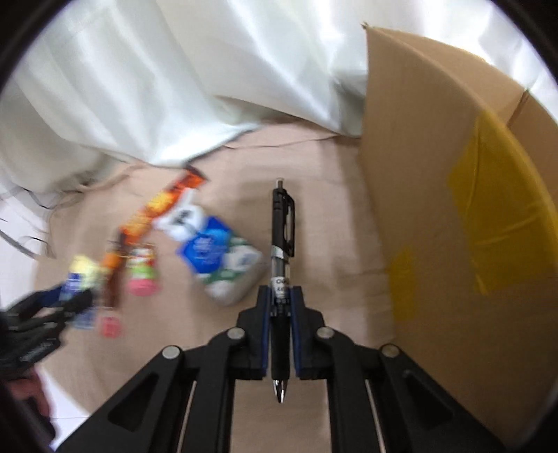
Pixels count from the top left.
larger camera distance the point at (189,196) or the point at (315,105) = the point at (189,196)
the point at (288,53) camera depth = 155 millimetres
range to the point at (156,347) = 180 millimetres
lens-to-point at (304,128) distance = 269 millimetres
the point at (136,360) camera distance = 174 millimetres
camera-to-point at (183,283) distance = 209 millimetres
